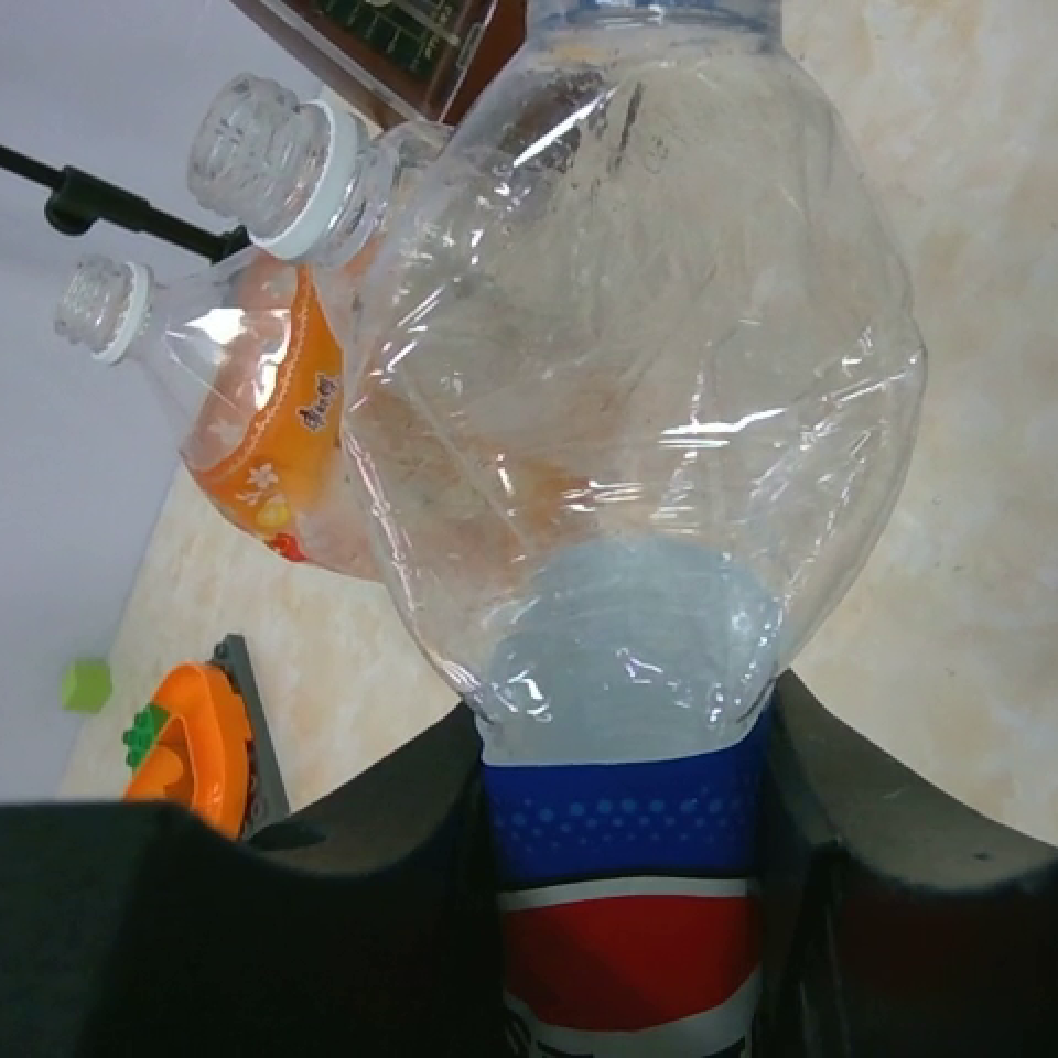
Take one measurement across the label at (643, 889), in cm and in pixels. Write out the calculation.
Real size ≈ 2.4 cm
Edges: (505, 889), (754, 889)
Size in pixels = 754 - 505 = 249 px
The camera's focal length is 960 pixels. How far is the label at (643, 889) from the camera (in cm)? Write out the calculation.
Depth = focal length * real size / size in pixels = 960 * 2.4 / 249 = 9.3 cm
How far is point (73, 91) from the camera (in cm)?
58.6
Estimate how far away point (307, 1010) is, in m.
0.048
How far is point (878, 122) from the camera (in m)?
0.338
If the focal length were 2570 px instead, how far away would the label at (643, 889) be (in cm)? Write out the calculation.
Depth = focal length * real size / size in pixels = 2570 * 2.4 / 249 = 24.8 cm
